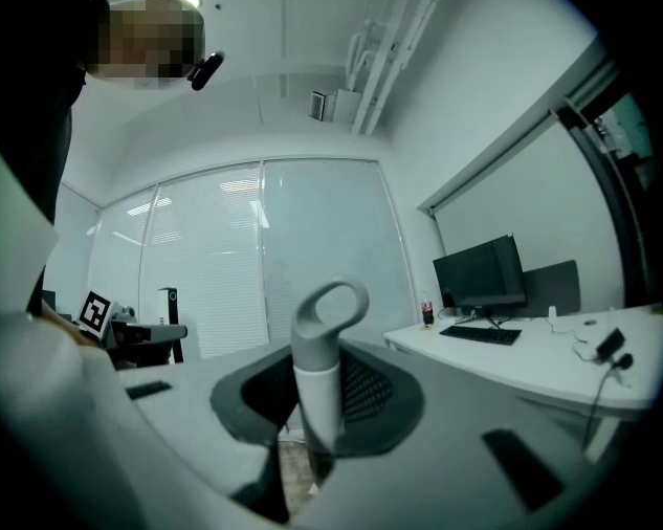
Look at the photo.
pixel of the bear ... Bear not found
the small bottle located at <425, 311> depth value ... 104.6 centimeters
